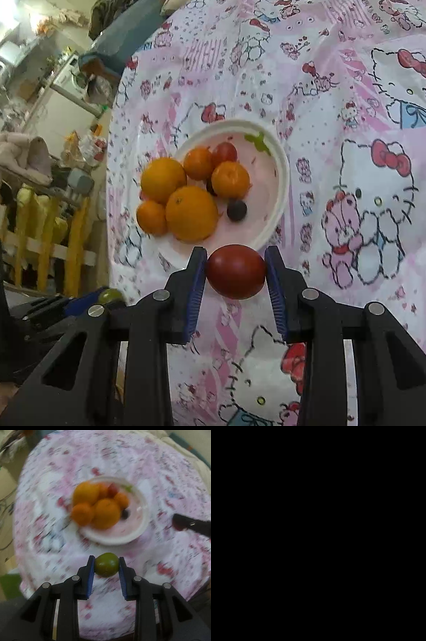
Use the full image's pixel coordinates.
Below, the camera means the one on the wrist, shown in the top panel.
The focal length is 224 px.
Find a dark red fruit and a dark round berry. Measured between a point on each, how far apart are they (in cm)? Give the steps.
Dark red fruit: at (236, 271), depth ≈ 10.6 cm
Dark round berry: at (236, 209), depth ≈ 24.3 cm
Difference across the image ≈ 2.3 cm
Depth difference = 24.3 - 10.6 = 13.7 cm
Distance = √(difference across the image² + depth difference²) = √(2.3² + 13.7²) = 13.9 cm
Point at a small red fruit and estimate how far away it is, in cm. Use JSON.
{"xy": [225, 151], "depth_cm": 26.9}
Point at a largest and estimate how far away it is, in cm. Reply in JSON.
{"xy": [191, 214], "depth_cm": 23.3}
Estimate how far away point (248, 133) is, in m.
0.27
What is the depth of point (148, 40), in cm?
40.9
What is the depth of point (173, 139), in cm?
34.3
